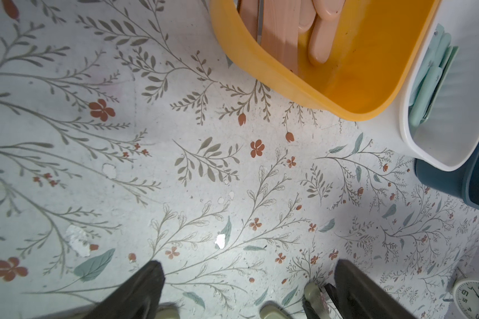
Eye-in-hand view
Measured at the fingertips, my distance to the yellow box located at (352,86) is 171 mm.
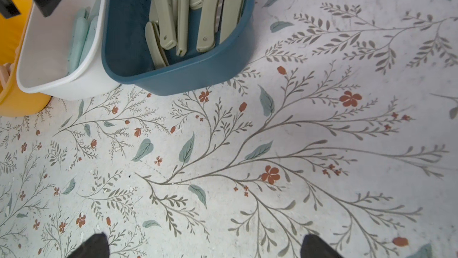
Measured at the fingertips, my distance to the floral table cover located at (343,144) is 145 mm.
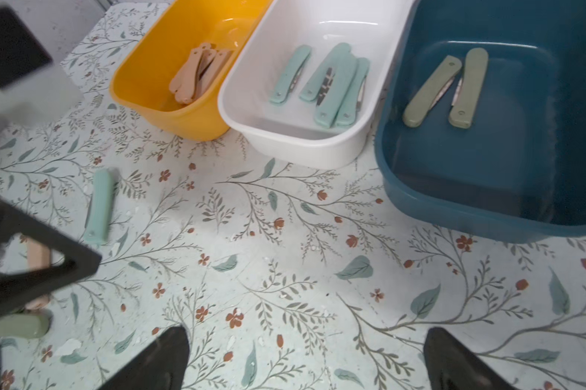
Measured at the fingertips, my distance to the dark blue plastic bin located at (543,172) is 264 mm.
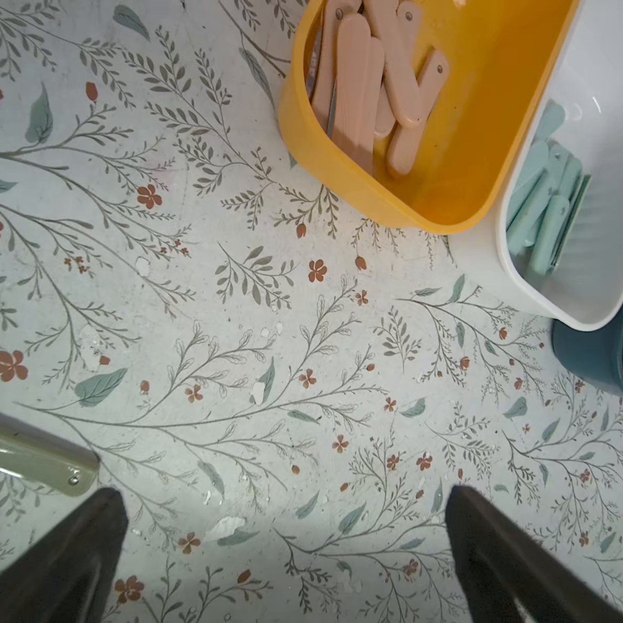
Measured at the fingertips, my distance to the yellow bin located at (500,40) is 369 mm.
